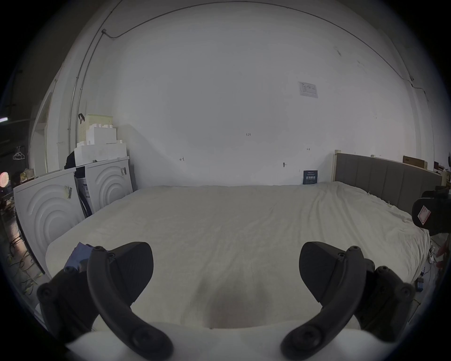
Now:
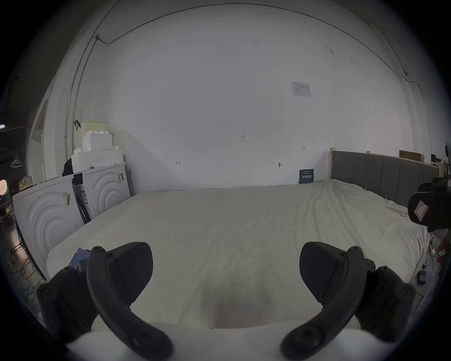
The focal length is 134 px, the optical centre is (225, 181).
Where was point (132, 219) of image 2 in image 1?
[134, 214]
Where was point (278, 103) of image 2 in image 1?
[284, 103]
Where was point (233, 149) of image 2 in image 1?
[238, 147]
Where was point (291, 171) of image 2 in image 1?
[295, 172]
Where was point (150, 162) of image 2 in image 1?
[154, 157]
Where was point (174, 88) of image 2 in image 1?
[180, 84]
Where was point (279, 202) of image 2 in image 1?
[282, 202]
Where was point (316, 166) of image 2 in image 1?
[320, 168]
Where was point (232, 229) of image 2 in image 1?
[236, 228]
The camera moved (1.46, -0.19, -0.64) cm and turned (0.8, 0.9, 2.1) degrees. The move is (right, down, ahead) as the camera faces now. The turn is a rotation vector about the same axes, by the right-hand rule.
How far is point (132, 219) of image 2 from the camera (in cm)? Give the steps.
Match in image 1: (134, 214)
Lens distortion: too large to triangulate
Depth ≈ 64.1 cm
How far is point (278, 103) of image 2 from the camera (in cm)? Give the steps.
Match in image 1: (284, 103)
Lens distortion: too large to triangulate
Depth ≈ 109.2 cm
